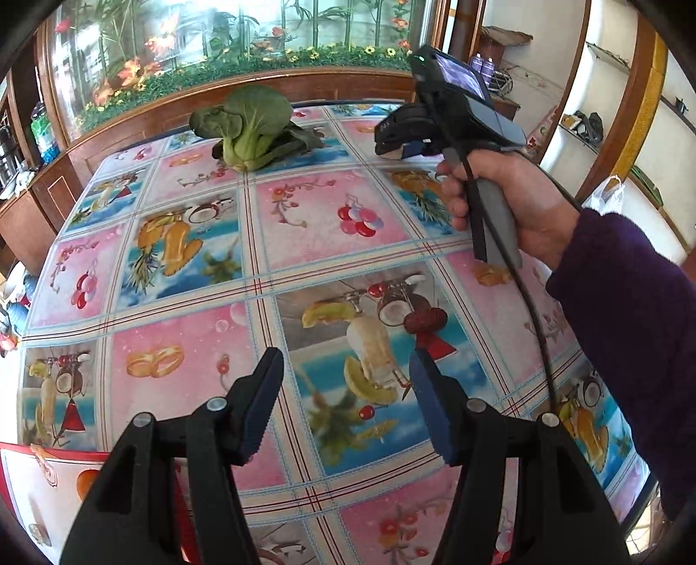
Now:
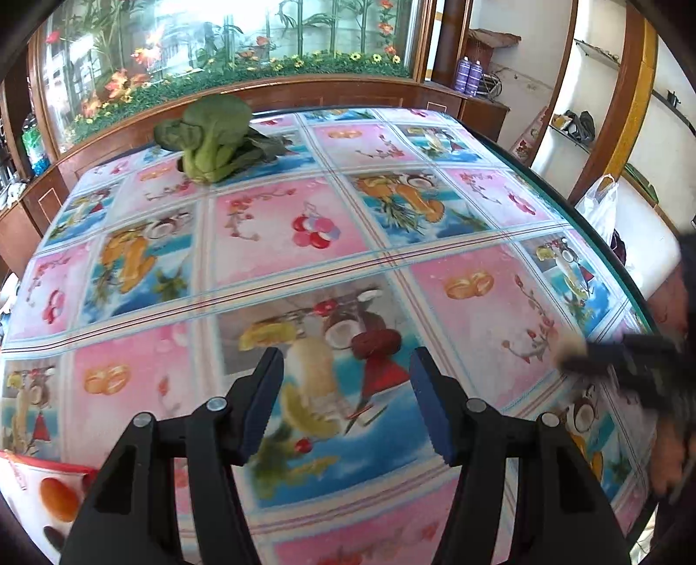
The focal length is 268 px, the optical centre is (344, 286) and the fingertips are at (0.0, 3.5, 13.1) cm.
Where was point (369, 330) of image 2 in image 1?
[417, 309]
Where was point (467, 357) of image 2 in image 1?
[496, 336]
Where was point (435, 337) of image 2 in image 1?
[470, 318]
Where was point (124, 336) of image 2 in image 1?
[173, 318]
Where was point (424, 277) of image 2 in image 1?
[458, 265]
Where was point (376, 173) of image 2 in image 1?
[407, 169]
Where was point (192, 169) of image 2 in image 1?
[232, 157]
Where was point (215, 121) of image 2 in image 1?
[256, 111]
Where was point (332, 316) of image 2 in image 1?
[384, 297]
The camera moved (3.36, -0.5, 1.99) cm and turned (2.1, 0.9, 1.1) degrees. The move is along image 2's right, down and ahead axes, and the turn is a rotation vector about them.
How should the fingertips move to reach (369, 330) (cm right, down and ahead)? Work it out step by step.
Match in image 1: (417, 309)
Lens distortion: small
With the camera's turn undone = (417, 309) rotated by (-2.1, -0.9, -1.1) degrees = (413, 317)
Shift in x = 413 - 369 = 44 px
Pixels from centre = 413 - 344 = 69 px
Depth = (focal length * move right - pixels from centre * move ahead) / shift = (268 * 3.36 - 69 * 1.99) / 44 = (900.48 - 137.31) / 44 = 763.17 / 44 = 17.3 cm
Right of the camera = (x - centre x) * depth / focal length = (369 - 344) * 17.3 / 268 = 1.6 cm
Down from the camera = (y - centre y) * depth / focal length = (330 - 286) * 17.3 / 268 = 2.8 cm
From the fingertips = (right, down, depth) - fingertips = (1.6, 2.8, 17.3) - (0.0, 3.5, 13.1) = (1.6, -0.7, 4.2) cm
Would the fingertips close on that exact spot? no
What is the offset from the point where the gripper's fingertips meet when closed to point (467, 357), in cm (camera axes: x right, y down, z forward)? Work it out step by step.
Match in image 1: (496, 336)
Lens distortion: too large to triangulate
Depth: about 15.9 cm
Right of the camera: about 8.1 cm
Down from the camera: about 4.7 cm
From the fingertips = (right, down, depth) - fingertips = (8.1, 4.7, 15.9) - (0.0, 3.5, 13.1) = (8.1, 1.2, 2.8) cm
Would the fingertips close on that exact spot? no
